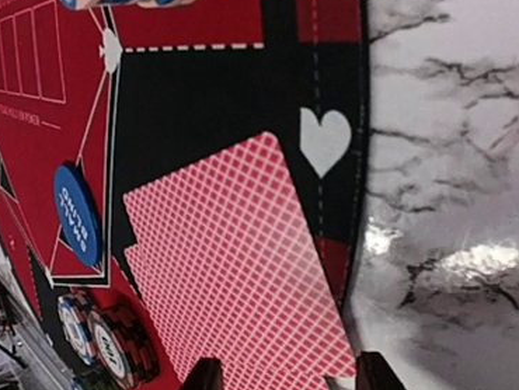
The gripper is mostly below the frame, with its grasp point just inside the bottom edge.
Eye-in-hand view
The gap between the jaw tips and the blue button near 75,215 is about 14.9cm.
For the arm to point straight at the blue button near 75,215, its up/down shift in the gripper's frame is 3.7cm down.
